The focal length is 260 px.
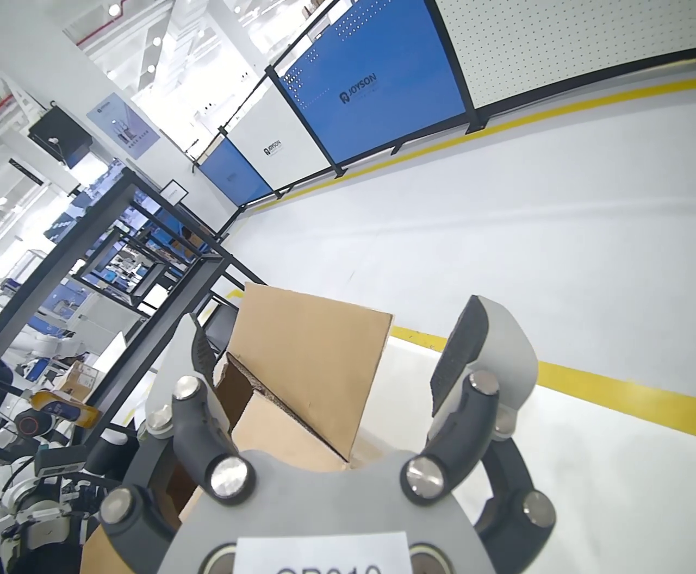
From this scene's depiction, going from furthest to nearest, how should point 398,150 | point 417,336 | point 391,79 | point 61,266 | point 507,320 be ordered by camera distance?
1. point 398,150
2. point 391,79
3. point 417,336
4. point 61,266
5. point 507,320

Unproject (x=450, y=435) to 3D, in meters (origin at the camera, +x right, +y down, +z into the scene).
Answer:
(0.027, 0.036, 0.064)

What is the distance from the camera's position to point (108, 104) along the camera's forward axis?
110.43 inches

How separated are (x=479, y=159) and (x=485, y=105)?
446 mm

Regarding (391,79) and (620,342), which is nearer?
(620,342)

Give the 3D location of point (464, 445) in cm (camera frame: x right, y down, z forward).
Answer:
(2.9, 3.7, 6.1)

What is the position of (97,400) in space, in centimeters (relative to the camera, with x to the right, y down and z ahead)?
(-78.2, 36.1, 82.2)

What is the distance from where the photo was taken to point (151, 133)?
312.4 centimetres

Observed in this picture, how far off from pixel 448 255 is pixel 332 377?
1195 millimetres

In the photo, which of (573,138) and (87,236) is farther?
(573,138)

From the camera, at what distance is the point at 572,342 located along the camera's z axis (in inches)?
30.70

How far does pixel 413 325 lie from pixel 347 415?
1.000 metres

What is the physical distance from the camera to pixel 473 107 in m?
1.704

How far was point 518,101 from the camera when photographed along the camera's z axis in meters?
1.536

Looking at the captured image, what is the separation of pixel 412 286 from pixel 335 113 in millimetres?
1910

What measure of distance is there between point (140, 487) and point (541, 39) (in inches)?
84.05

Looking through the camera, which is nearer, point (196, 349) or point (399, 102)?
point (196, 349)

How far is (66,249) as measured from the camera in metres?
0.603

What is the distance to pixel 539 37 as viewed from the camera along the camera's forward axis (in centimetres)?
123.4

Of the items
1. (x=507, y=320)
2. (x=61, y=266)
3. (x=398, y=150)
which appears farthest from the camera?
(x=398, y=150)

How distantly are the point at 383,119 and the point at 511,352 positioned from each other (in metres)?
2.541

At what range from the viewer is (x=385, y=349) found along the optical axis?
0.436 m

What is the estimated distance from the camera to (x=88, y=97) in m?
2.687
